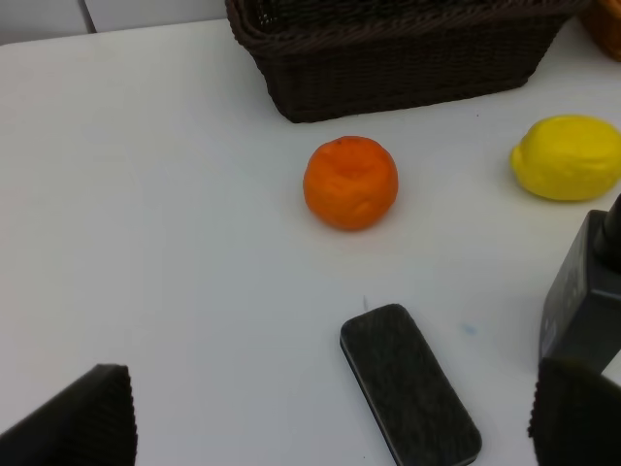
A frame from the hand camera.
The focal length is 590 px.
Is more or less of the eraser found on the photo's left half than on its right half?

less

Measuring in pixels up from the bottom edge of the photo, is the orange at (350, 183) at a greater height than the eraser?

yes

If the eraser is the target, is a leftward correction in the camera view the wrong move?

yes

If y coordinates were measured upward from the bottom edge of the photo, which of the eraser or the orange at (350, 183) would have the larger y?

the orange

